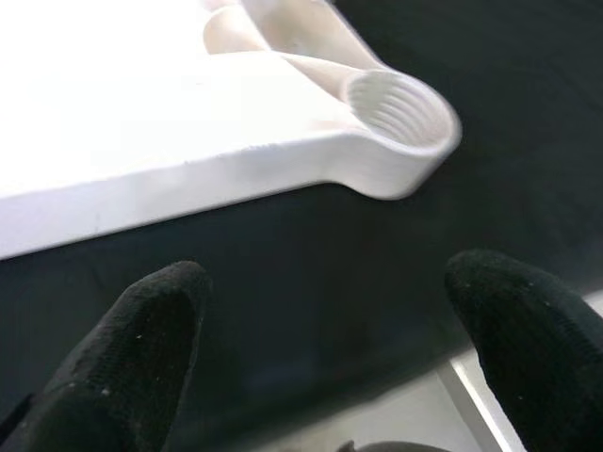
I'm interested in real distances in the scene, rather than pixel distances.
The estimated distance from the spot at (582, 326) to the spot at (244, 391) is 5 inches.
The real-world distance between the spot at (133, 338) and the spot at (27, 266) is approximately 5 inches.
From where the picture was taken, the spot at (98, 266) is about 7 inches away.
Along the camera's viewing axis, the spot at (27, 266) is 7 inches out.
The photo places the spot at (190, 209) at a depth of 8 inches.
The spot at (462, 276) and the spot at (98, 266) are 6 inches apart.
